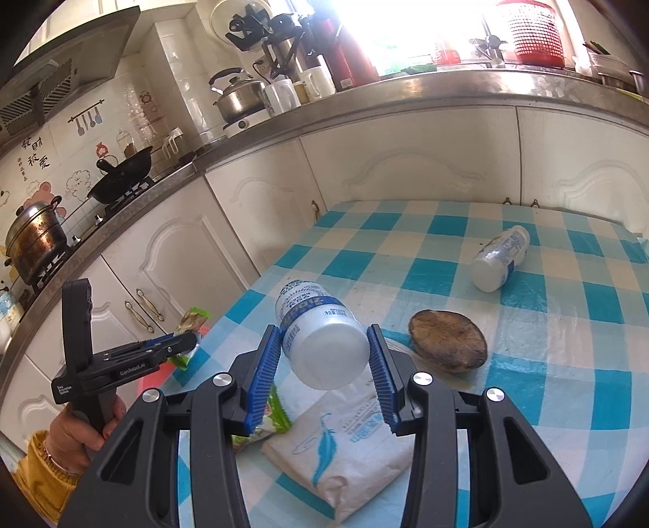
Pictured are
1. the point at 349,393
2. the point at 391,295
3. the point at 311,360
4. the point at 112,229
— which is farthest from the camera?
the point at 112,229

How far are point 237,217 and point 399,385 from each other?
0.782 metres

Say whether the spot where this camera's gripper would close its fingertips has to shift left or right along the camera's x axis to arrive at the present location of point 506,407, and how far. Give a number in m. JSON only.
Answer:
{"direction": "right", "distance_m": 0.054}

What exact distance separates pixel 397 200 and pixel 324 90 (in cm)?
39.1

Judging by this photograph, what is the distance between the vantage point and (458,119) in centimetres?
28.6

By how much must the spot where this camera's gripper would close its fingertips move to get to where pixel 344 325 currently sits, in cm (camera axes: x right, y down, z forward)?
(0.7, -1.3, -2.6)

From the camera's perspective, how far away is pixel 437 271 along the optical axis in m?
0.268

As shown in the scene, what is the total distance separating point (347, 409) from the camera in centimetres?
16.8

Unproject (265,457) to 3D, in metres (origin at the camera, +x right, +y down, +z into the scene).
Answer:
(-0.049, 0.153, 0.157)

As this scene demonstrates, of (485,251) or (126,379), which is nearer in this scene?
(126,379)

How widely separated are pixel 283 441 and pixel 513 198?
45.0cm

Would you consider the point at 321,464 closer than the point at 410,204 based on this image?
Yes

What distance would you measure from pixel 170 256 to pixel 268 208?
13.35 inches

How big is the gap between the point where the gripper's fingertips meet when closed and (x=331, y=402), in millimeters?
82

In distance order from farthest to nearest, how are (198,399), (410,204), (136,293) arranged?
(136,293)
(410,204)
(198,399)

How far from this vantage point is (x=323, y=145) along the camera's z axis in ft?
1.445

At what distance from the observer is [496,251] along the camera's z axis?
201 millimetres

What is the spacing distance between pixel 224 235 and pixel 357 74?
691mm

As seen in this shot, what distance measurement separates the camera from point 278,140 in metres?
0.480

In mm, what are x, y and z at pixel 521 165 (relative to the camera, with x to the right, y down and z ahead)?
(300, -160, 273)

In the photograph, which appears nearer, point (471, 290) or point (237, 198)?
point (471, 290)

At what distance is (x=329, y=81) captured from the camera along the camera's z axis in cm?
54.6

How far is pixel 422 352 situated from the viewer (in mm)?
176

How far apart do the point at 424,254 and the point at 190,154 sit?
1086 mm

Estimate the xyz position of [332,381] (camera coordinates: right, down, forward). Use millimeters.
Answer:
(3, 52, 108)

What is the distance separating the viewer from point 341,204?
50.4 centimetres

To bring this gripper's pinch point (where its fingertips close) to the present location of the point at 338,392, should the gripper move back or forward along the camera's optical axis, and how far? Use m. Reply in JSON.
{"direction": "forward", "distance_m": 0.052}
